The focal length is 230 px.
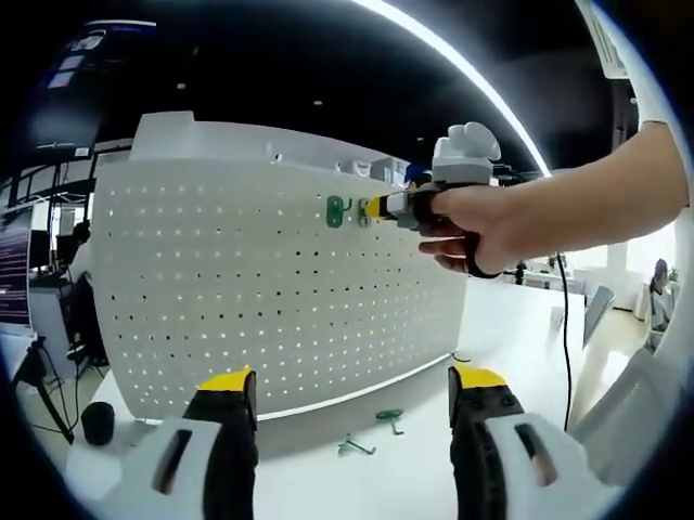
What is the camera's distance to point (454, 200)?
19.0 cm

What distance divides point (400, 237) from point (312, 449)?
358 millimetres

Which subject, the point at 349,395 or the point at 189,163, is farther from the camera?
the point at 349,395

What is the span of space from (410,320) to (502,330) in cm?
49.4

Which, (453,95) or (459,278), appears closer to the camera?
(459,278)

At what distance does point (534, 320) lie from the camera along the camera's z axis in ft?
2.349

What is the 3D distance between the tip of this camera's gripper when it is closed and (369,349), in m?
0.268

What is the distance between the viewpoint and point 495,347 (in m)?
0.535

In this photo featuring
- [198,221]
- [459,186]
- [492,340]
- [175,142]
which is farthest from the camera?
[175,142]

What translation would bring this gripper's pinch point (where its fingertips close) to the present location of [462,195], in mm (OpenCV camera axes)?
(104, -113, 60)

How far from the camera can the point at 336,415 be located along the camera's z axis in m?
0.313

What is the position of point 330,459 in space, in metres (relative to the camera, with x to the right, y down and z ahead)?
(-0.026, 0.253, 0.215)

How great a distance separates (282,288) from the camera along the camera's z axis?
28.6 centimetres

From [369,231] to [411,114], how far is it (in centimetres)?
286.3

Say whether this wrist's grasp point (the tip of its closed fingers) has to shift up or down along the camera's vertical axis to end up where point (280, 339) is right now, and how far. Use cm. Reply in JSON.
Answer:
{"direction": "down", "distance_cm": 5.2}

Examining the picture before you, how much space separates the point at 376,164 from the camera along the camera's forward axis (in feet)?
9.727

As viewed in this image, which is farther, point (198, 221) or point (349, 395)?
point (349, 395)

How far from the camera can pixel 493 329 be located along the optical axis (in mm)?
666

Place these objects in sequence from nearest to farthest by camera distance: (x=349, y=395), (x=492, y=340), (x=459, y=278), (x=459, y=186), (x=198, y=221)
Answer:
1. (x=459, y=186)
2. (x=198, y=221)
3. (x=349, y=395)
4. (x=459, y=278)
5. (x=492, y=340)

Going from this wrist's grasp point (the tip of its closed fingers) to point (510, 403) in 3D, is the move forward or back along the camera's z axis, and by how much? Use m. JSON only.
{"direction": "back", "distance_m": 0.061}

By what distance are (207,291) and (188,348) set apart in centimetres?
8.2

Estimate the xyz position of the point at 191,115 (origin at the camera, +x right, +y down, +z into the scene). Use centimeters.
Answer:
(-194.1, -182.2, 184.3)

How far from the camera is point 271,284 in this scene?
27.8cm

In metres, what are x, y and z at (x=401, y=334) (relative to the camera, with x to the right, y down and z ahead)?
(0.097, 0.132, 0.411)

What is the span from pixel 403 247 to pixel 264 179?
0.252 meters

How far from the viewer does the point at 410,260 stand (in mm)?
402

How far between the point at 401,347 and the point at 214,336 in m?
0.330
